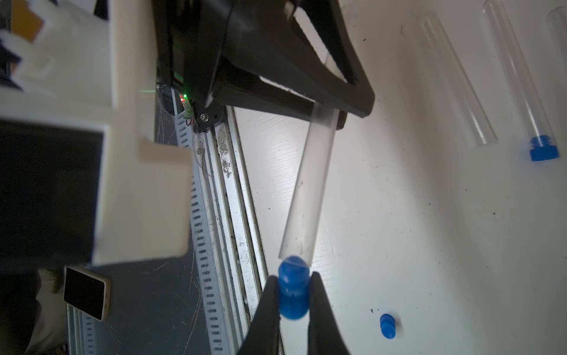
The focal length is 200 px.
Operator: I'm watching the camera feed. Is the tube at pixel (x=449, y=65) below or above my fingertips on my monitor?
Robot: In the picture, the tube at pixel (x=449, y=65) is above the fingertips.
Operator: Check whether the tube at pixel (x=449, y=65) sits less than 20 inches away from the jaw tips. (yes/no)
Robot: yes
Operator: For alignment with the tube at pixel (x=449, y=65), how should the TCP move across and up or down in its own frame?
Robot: Move 17.4 centimeters to the right and 9.0 centimeters up.
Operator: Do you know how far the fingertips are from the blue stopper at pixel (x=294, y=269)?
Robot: Distance is 1.6 centimeters.
